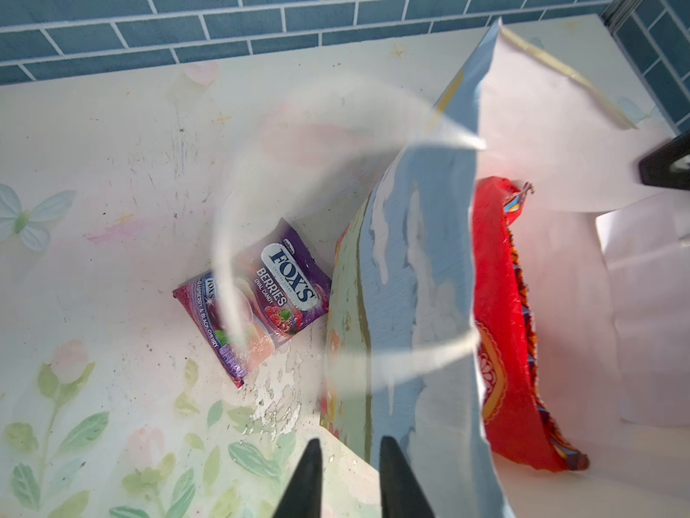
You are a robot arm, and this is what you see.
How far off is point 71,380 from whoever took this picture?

32.9 cm.

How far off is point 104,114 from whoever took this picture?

45.0 cm.

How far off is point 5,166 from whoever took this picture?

41.0 cm.

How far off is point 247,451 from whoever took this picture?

31.7 cm.

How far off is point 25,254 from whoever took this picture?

37.2 cm.

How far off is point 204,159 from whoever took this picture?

43.6 cm.

